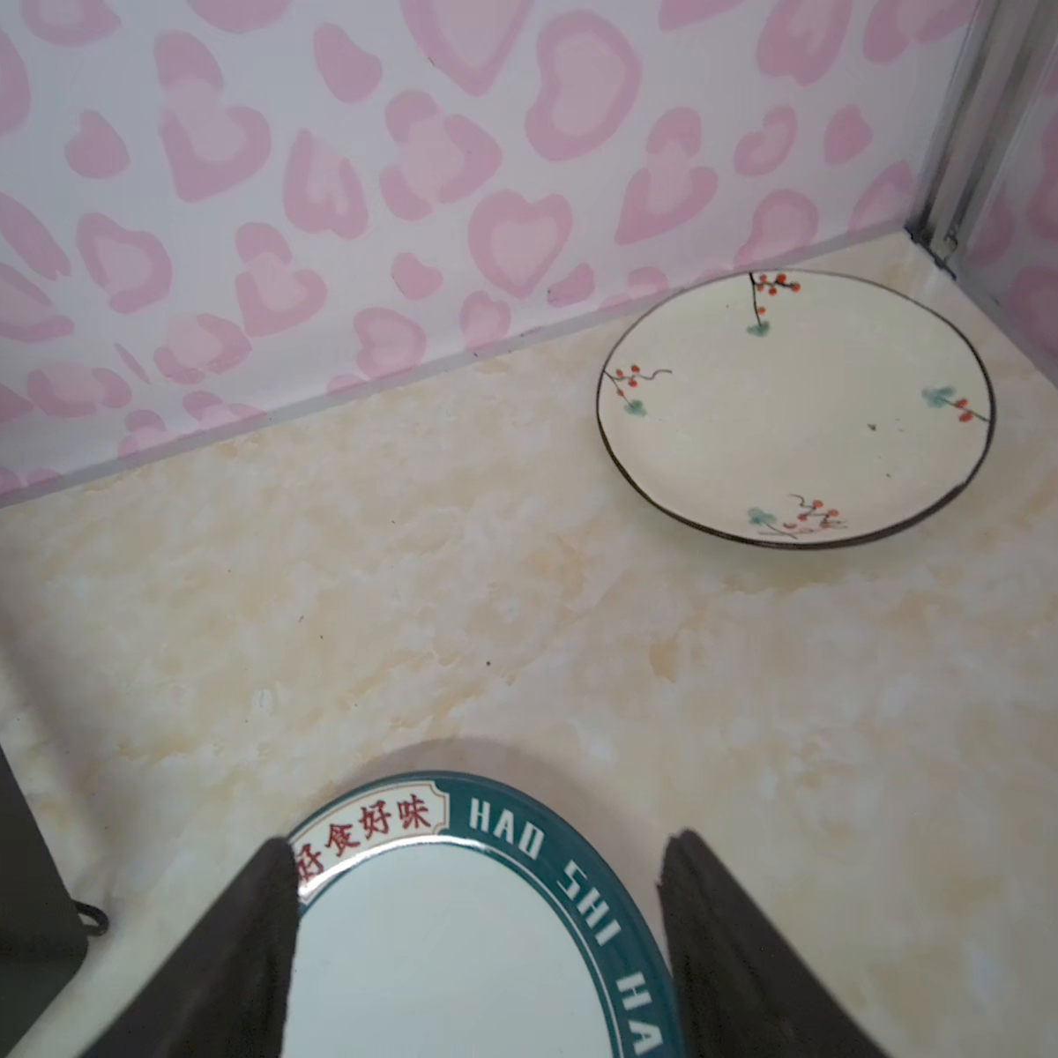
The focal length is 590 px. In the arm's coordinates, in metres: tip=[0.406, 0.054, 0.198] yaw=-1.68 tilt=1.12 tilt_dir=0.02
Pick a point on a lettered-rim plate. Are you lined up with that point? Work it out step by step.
Lettered-rim plate: at (458, 944)
Going straight down, the gripper lands at: (584, 946)
Error right in the image ≈ -0.055 m
Error up in the image ≈ 0.003 m
Image right, in the arm's axes = (cos(yaw), sin(yaw)) = (cos(-1.68), sin(-1.68)) = (-0.109, -0.994)
Image up, in the arm's axes = (-sin(yaw), cos(yaw)) = (0.994, -0.109)
Move = error right × image right + error up × image up = -0.055 × (-0.109, -0.994) + 0.003 × (0.994, -0.109) = (0.009, 0.054) m
Goal = tip + move = (0.406, 0.054) + (0.009, 0.054) = (0.415, 0.108) m
Distance to move = √(0.009² + 0.054²) = 0.055 m
Lined up (within 0.02 m)? 0.055 ≥ 0.02, so no
